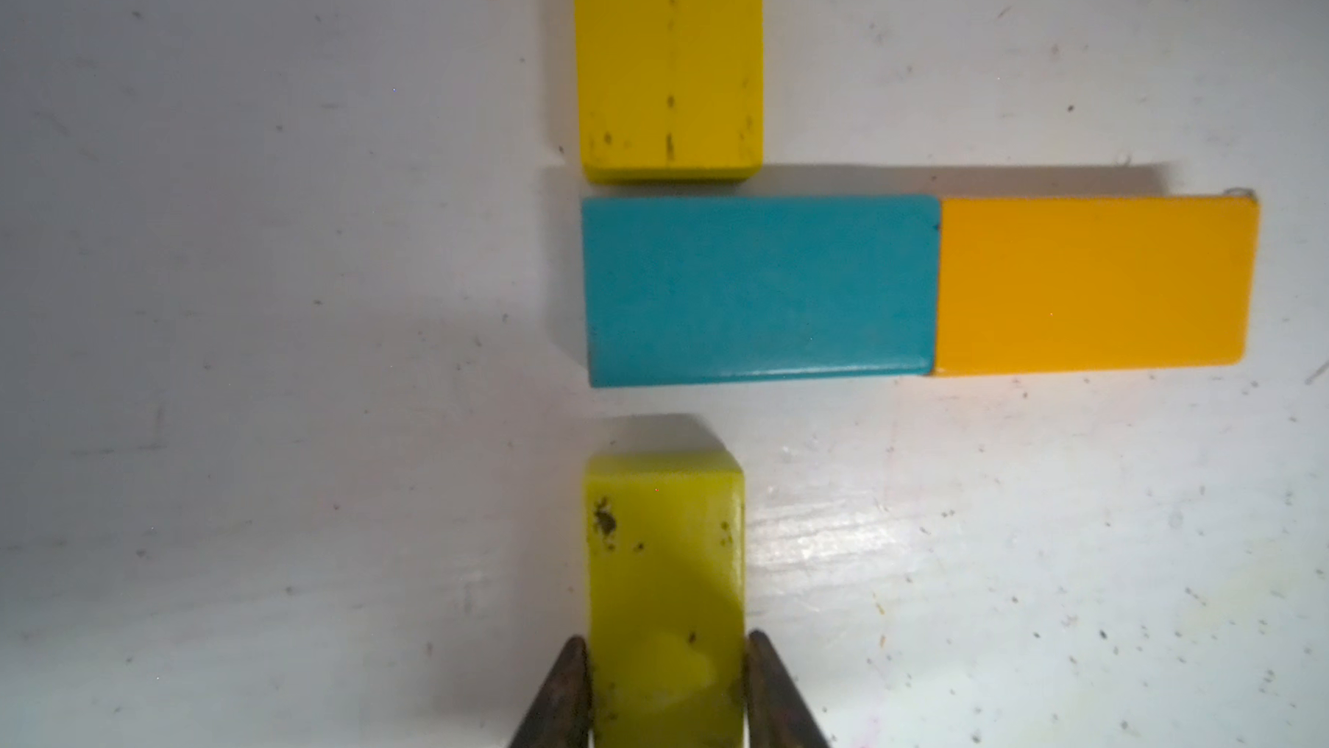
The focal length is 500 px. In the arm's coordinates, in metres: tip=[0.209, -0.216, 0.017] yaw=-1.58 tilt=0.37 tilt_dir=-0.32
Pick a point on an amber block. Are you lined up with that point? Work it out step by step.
Amber block: at (1092, 285)
Spot straight below the gripper: (661, 654)
Gap right in the image ~ 0.074 m
Gap up in the image ~ 0.065 m
Image right, in the arm's axes = (cos(yaw), sin(yaw)) = (cos(-1.58), sin(-1.58)) = (-0.009, -1.000)
Image up, in the arm's axes = (-sin(yaw), cos(yaw)) = (1.000, -0.009)
Move = gap right * image right + gap up * image up = 0.074 * (-0.009, -1.000) + 0.065 * (1.000, -0.009) = (0.064, -0.075) m
Target = tip + move = (0.209, -0.216) + (0.064, -0.075) = (0.273, -0.291) m
Distance to move = sqrt(0.064**2 + (-0.075)**2) = 0.099 m
Lined up (within 0.02 m)? 0.099 >= 0.02, so no
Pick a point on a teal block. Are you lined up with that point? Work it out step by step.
Teal block: at (757, 288)
Spot straight below the gripper: (661, 654)
Gap right in the image ~ 0.015 m
Gap up in the image ~ 0.064 m
Image right, in the arm's axes = (cos(yaw), sin(yaw)) = (cos(-1.58), sin(-1.58)) = (-0.009, -1.000)
Image up, in the arm's axes = (-sin(yaw), cos(yaw)) = (1.000, -0.009)
Move = gap right * image right + gap up * image up = 0.015 * (-0.009, -1.000) + 0.064 * (1.000, -0.009) = (0.064, -0.016) m
Target = tip + move = (0.209, -0.216) + (0.064, -0.016) = (0.273, -0.232) m
Distance to move = sqrt(0.064**2 + (-0.016)**2) = 0.066 m
Lined up (within 0.02 m)? 0.066 >= 0.02, so no
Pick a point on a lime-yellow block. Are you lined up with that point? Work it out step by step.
Lime-yellow block: at (664, 537)
Spot straight below the gripper: (661, 654)
Gap right in the image ~ 0.000 m
Gap up in the image ~ 0.026 m
Image right, in the arm's axes = (cos(yaw), sin(yaw)) = (cos(-1.58), sin(-1.58)) = (-0.009, -1.000)
Image up, in the arm's axes = (-sin(yaw), cos(yaw)) = (1.000, -0.009)
Move = gap right * image right + gap up * image up = 0.000 * (-0.009, -1.000) + 0.026 * (1.000, -0.009) = (0.026, 0.000) m
Target = tip + move = (0.209, -0.216) + (0.026, 0.000) = (0.235, -0.216) m
Distance to move = sqrt(0.026**2 + 0.000**2) = 0.026 m
Lined up (within 0.02 m)? 0.026 >= 0.02, so no
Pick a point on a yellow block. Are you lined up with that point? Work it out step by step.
Yellow block: at (667, 56)
Spot straight below the gripper: (661, 654)
Gap right in the image ~ 0.001 m
Gap up in the image ~ 0.098 m
Image right, in the arm's axes = (cos(yaw), sin(yaw)) = (cos(-1.58), sin(-1.58)) = (-0.009, -1.000)
Image up, in the arm's axes = (-sin(yaw), cos(yaw)) = (1.000, -0.009)
Move = gap right * image right + gap up * image up = 0.001 * (-0.009, -1.000) + 0.098 * (1.000, -0.009) = (0.098, -0.002) m
Target = tip + move = (0.209, -0.216) + (0.098, -0.002) = (0.307, -0.218) m
Distance to move = sqrt(0.098**2 + (-0.002)**2) = 0.098 m
Lined up (within 0.02 m)? 0.098 >= 0.02, so no
